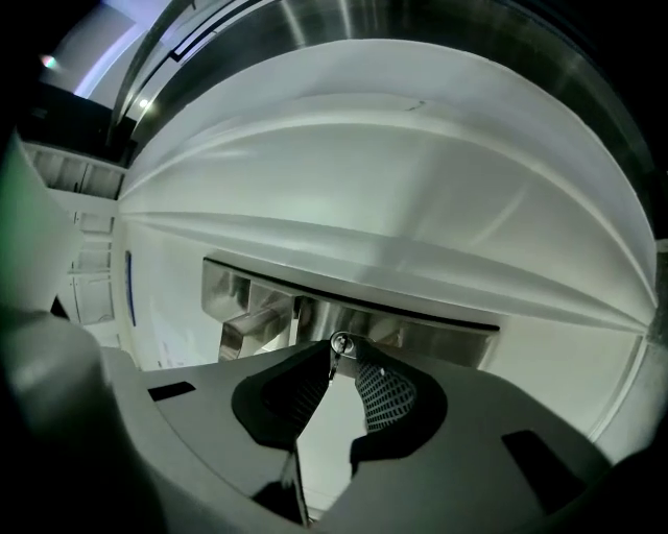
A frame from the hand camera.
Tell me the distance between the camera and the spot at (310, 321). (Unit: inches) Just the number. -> 5.0
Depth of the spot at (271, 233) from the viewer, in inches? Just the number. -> 4.1
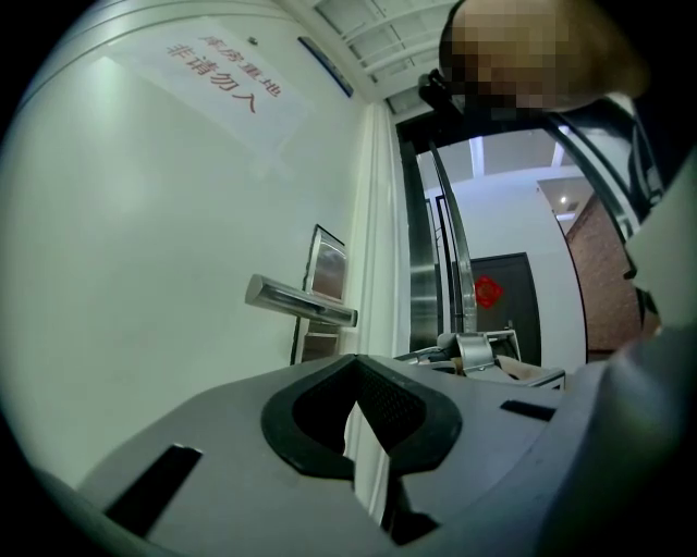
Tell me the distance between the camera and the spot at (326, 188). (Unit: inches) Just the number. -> 10.4
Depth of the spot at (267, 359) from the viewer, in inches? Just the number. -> 6.1
